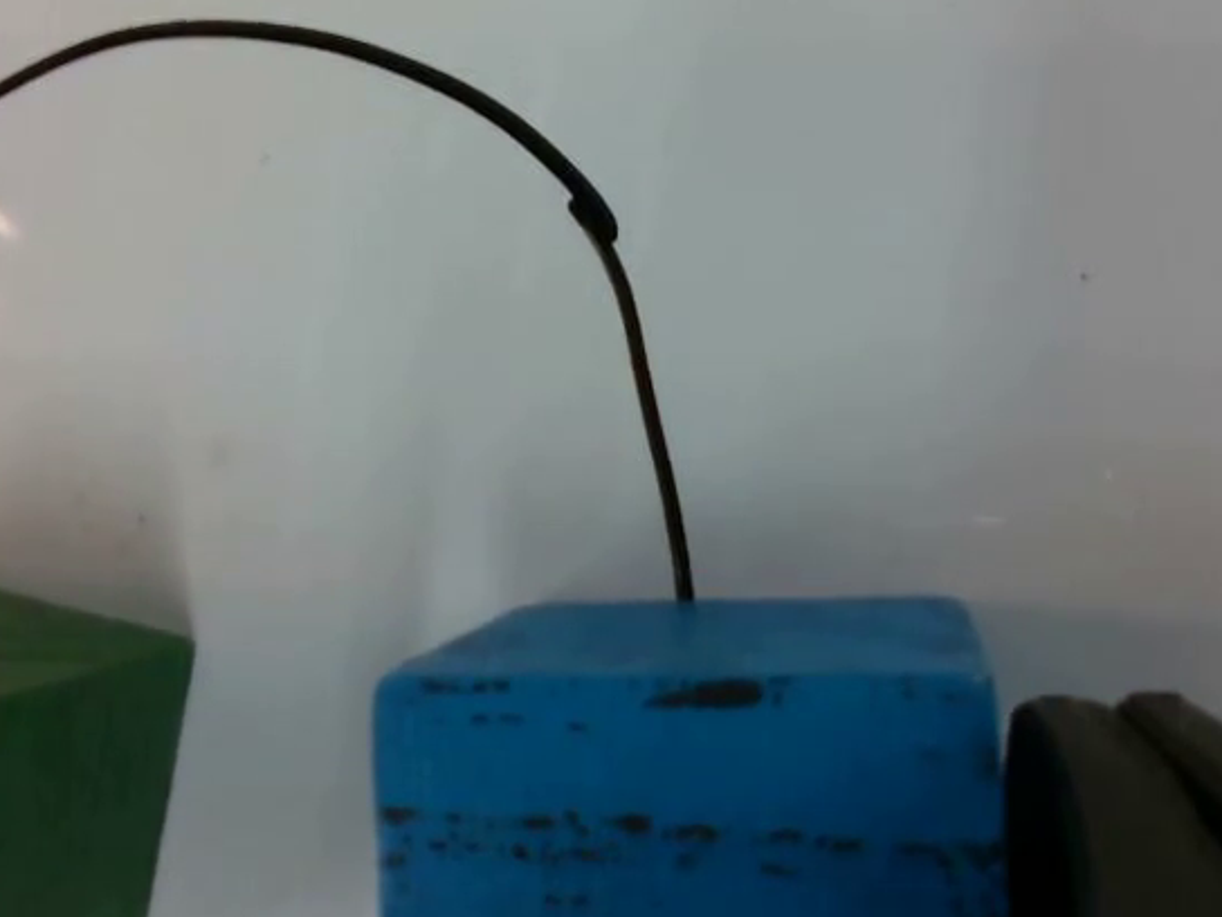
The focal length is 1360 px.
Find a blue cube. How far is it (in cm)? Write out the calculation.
Position in the image: (778, 765)
Endpoints: (376, 763), (998, 763)
Span in pixels = 998 − 376 = 622 px
Actual span ≈ 4.9 cm
Distance = focal length × actual span ÷ span in pixels = 1360 × 4.9 ÷ 622 = 10.7 cm
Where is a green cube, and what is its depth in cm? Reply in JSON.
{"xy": [21, 715], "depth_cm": 13.9}
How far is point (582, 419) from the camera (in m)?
0.165
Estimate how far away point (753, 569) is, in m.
0.159
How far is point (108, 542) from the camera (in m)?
0.180
